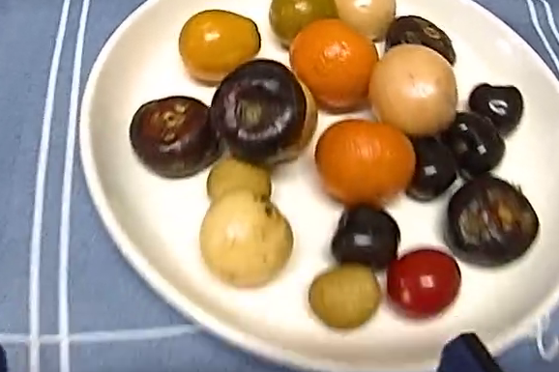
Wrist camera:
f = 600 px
For someone standing in front of the camera and facing it, is the dark purple fruit at (174, 143) to their right or left? right
To retreat from the white plate at (153, 217), should a gripper at the image's centre head right or left in the picture? right
To set a sponge in the opposite half of the image from the dark purple fruit at (174, 143), should the robot put it in the left or right half? right
Viewed upside down, would the dark purple fruit at (174, 143) look higher in the photo than the tan round fruit at (245, 235)? no
